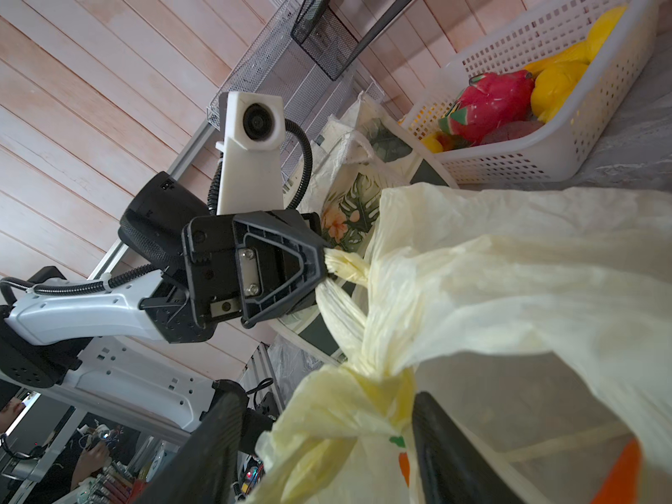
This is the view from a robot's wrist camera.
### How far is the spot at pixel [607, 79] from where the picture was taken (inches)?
The range from the camera to the spot at pixel [607, 79] is 12.1 inches.

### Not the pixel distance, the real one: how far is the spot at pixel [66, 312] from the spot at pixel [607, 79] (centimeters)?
The distance of the spot at pixel [66, 312] from the spot at pixel [607, 79] is about 62.8 centimeters.

